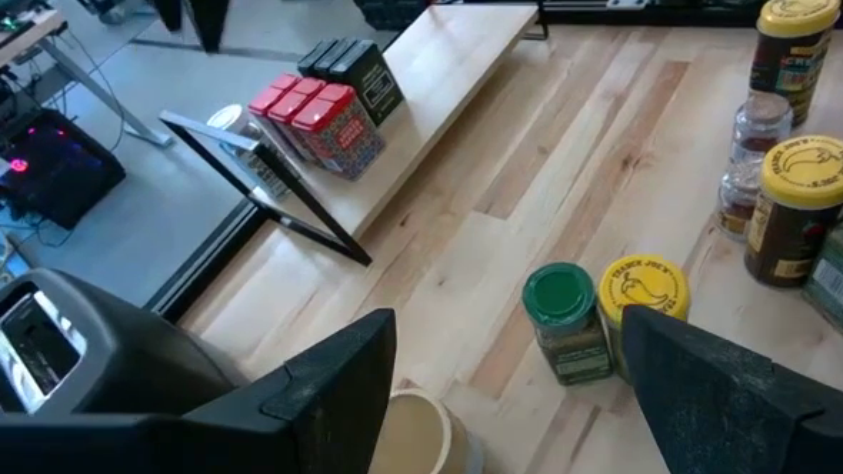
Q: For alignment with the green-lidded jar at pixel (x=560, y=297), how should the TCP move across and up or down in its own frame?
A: 2.0 in to the right, 2.7 in down
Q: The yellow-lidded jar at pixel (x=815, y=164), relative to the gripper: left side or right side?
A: right
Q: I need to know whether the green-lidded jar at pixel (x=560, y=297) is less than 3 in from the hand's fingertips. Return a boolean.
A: false
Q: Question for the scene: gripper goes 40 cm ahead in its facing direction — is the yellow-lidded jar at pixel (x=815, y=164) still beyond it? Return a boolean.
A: false
